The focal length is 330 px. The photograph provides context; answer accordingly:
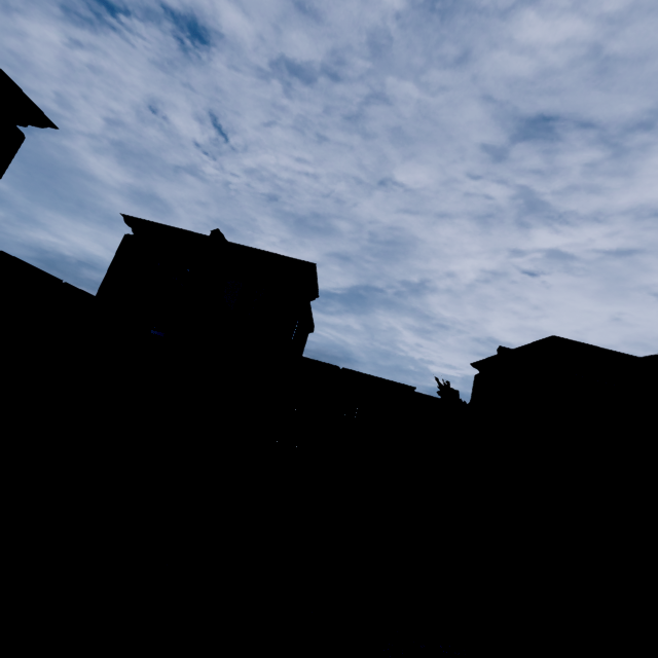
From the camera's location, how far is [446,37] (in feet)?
254

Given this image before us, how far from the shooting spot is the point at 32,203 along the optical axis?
76.1 m

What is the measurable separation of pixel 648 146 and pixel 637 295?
32614mm

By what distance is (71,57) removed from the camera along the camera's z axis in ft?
239

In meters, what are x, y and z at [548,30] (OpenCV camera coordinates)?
(48.54, -66.04, 72.75)

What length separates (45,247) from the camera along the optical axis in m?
78.0

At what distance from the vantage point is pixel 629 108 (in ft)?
237

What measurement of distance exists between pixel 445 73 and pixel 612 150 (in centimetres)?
4237

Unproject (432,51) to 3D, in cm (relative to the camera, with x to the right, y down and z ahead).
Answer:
(2479, -6648, 7894)

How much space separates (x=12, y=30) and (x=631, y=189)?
138368mm

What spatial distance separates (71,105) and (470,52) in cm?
9327

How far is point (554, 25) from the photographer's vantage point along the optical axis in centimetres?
7219

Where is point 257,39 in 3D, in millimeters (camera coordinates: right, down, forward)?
(-17171, -69550, 79062)

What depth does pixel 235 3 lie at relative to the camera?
75812 mm

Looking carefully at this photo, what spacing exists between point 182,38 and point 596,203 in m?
105

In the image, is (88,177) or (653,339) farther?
(88,177)

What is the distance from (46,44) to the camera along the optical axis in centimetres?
7094

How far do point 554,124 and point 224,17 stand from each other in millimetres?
81179

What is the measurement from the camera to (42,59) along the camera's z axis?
71.4 metres
